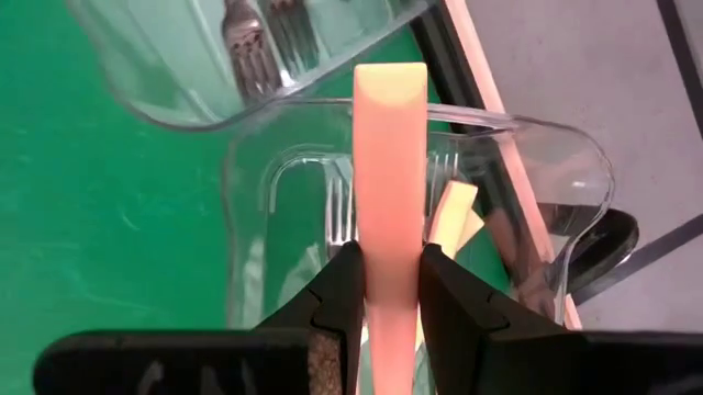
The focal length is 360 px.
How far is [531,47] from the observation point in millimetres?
1169

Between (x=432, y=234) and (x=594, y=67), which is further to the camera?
(x=594, y=67)

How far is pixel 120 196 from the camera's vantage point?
224mm

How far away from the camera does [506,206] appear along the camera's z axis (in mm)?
244

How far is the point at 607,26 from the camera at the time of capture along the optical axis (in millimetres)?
1225

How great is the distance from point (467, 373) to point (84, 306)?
25.0cm

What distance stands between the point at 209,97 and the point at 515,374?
0.23 m

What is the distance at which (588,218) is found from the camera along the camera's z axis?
24.0cm

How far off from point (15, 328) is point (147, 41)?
0.20 meters

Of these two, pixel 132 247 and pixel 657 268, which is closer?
pixel 132 247

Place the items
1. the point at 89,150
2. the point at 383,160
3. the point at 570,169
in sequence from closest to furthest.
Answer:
the point at 383,160 < the point at 89,150 < the point at 570,169

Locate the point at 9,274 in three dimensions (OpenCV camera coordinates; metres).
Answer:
(-0.211, 0.046, 0.214)

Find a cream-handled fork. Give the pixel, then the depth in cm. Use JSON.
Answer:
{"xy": [389, 154], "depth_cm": 9.0}

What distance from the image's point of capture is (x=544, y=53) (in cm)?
118.0

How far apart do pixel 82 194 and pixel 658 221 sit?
66.09 inches

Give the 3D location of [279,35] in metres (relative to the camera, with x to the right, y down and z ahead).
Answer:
(-0.050, -0.105, 0.228)

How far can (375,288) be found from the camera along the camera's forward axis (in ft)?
0.33

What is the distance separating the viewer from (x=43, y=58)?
0.21 metres
